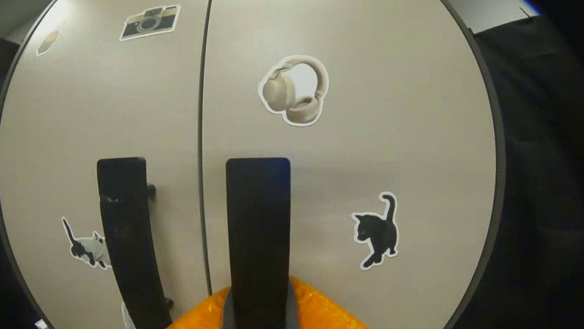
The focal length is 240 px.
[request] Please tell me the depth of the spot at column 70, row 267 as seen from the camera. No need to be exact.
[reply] 12 cm
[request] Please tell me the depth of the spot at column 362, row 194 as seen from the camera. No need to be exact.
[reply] 15 cm
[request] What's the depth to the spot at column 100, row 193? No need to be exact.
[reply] 9 cm
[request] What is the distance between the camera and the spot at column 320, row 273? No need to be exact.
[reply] 15 cm
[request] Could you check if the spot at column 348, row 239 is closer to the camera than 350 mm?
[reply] Yes
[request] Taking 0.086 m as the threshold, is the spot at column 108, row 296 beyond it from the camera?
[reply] Yes
